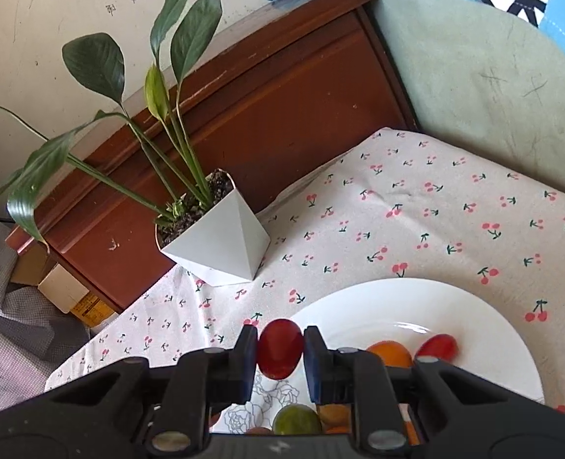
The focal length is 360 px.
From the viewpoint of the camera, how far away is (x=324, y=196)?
15.25 inches

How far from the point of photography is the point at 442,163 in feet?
1.04

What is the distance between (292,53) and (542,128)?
252 millimetres

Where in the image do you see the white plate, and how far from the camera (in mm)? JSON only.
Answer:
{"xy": [480, 311], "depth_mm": 186}

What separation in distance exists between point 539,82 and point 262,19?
1.037 feet

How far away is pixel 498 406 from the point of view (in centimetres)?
5.9

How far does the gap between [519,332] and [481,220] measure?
0.326 ft

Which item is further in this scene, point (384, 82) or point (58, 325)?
point (58, 325)

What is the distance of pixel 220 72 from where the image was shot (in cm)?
32.6

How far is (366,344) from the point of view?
226 mm

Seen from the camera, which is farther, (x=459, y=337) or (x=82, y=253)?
(x=82, y=253)

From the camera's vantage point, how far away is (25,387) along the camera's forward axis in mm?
465

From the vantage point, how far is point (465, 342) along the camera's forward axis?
0.18 m

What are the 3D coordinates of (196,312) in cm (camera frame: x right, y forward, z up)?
(-8.8, 36.0, -8.5)

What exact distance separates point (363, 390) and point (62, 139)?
0.21 metres

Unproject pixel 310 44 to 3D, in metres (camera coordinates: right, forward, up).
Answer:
(0.030, 0.351, 0.195)

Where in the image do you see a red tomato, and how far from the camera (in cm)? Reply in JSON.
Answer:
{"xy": [280, 355], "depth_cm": 12.5}

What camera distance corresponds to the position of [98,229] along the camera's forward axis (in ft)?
1.23

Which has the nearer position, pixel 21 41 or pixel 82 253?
pixel 82 253
